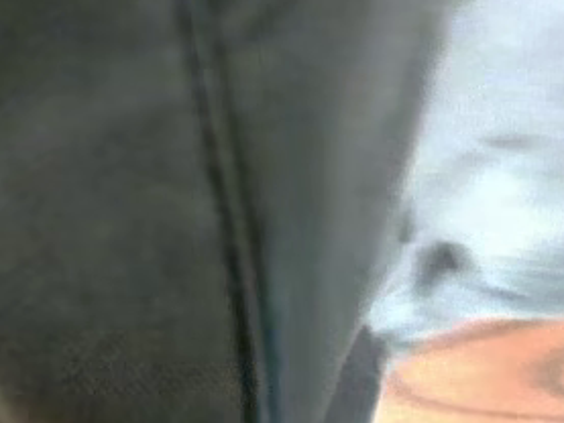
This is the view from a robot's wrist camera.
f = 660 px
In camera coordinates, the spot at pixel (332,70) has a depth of 234 mm.
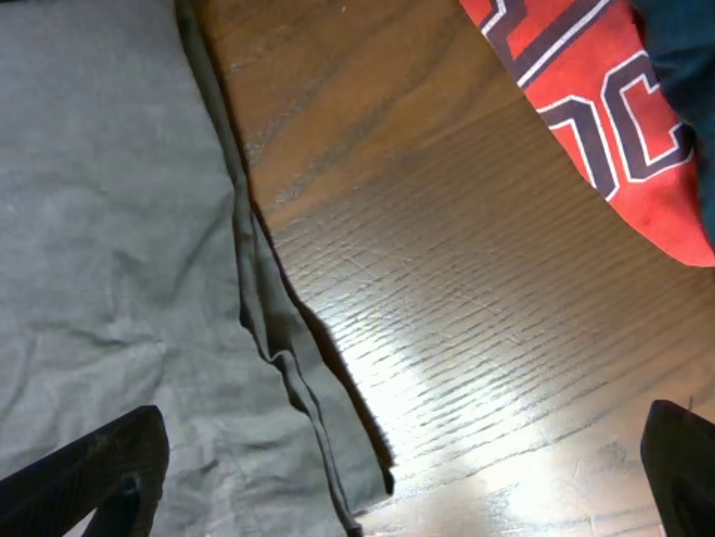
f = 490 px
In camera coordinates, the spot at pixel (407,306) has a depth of 222 mm.
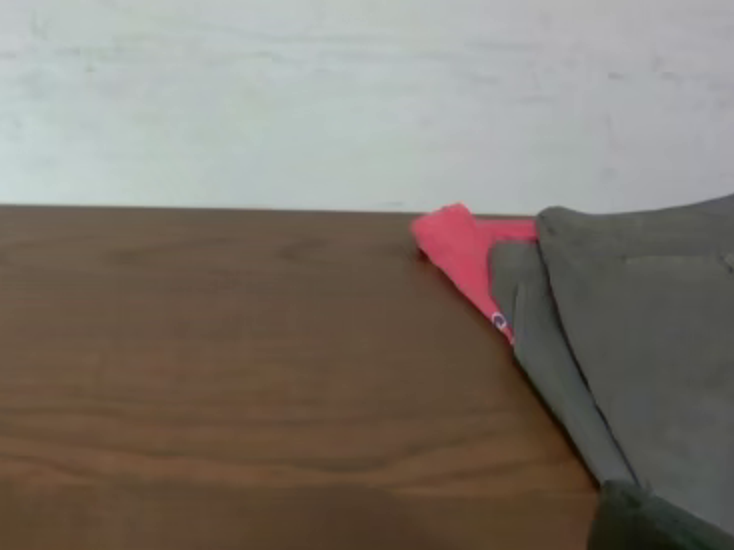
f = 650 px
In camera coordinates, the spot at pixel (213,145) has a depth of 563 mm.
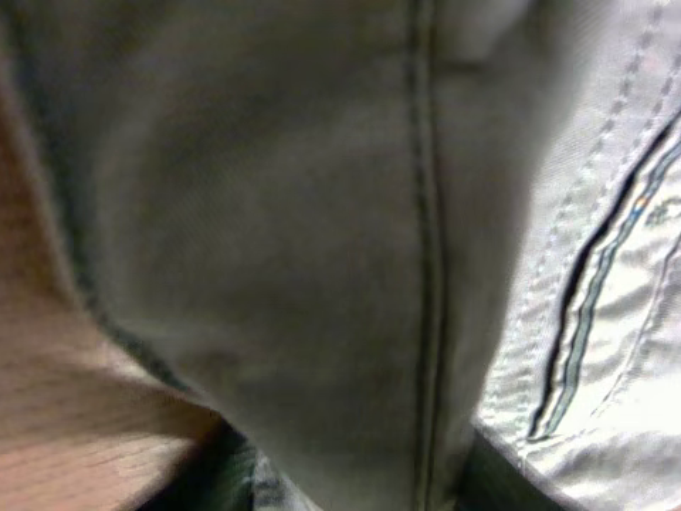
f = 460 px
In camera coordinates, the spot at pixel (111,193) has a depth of 61 mm.
